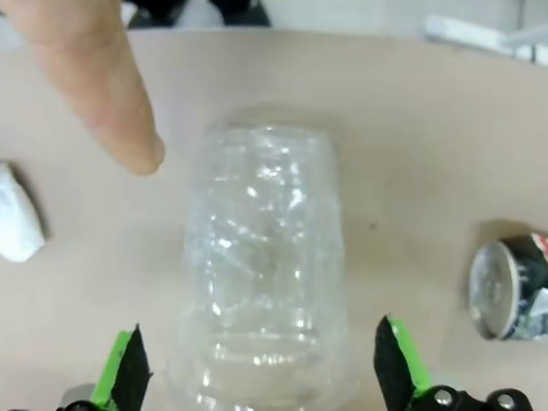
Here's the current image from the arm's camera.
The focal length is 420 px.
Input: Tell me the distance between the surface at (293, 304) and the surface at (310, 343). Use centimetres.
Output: 2.6 centimetres
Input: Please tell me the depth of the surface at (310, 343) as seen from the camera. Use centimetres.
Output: 22.1 centimetres
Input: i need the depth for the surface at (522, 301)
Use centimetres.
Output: 17.0 centimetres
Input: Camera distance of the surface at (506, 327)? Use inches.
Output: 6.9 inches
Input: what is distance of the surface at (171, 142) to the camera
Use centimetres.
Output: 20.6 centimetres
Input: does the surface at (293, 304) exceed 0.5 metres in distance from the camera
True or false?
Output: false
